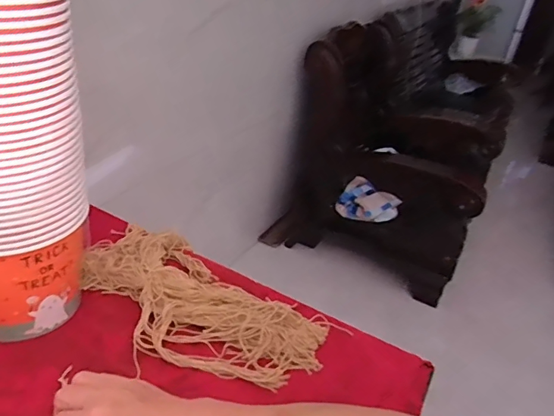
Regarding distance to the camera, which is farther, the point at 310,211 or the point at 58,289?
the point at 310,211

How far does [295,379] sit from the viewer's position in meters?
0.53

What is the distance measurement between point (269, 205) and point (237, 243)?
22.7 centimetres

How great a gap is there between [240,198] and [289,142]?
326mm

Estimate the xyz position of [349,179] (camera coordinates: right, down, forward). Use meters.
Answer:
(0.304, -0.120, 2.017)

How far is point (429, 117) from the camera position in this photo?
7.168ft

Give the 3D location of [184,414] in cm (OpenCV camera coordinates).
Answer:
(-7.9, 17.5, 39.4)

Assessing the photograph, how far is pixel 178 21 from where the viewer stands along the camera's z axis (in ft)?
5.80

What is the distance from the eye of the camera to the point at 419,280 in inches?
76.23

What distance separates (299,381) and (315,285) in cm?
164.5

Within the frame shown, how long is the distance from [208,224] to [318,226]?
493 mm

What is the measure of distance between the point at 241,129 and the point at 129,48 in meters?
0.54

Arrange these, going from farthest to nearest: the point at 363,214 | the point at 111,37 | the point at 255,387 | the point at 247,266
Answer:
the point at 247,266 → the point at 363,214 → the point at 111,37 → the point at 255,387

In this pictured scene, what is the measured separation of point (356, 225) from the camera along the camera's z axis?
6.521 feet

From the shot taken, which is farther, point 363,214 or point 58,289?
point 363,214

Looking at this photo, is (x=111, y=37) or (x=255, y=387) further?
(x=111, y=37)

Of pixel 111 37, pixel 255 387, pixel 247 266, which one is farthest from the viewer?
pixel 247 266

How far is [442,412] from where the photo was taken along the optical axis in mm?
1948

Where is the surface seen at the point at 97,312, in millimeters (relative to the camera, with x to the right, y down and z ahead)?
(-218, 126, 565)

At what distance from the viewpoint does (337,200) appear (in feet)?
6.58

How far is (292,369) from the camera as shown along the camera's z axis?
541 millimetres

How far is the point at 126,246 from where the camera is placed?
66.7cm

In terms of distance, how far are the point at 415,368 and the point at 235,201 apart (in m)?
1.59
